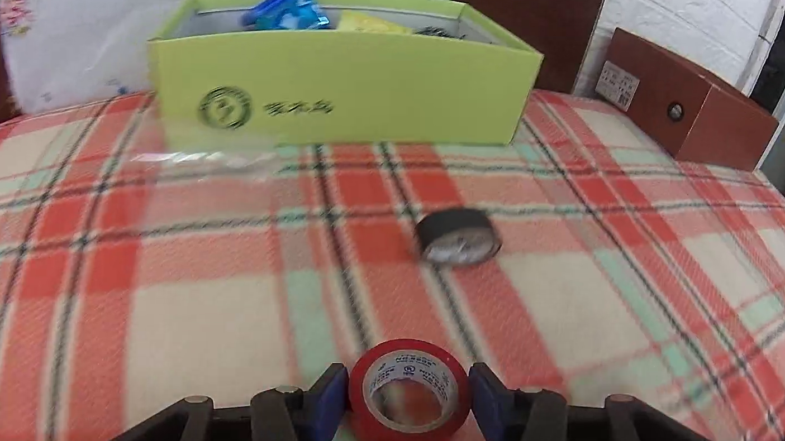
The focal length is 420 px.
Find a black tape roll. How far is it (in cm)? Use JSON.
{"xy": [457, 235], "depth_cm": 21.5}
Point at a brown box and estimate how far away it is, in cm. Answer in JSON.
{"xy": [688, 108], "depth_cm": 38.0}
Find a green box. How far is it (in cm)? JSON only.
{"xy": [347, 82], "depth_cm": 25.5}
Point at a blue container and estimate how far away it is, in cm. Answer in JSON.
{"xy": [288, 12], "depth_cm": 28.0}
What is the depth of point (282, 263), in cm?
20.9
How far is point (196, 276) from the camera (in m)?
0.19
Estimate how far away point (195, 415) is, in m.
0.08
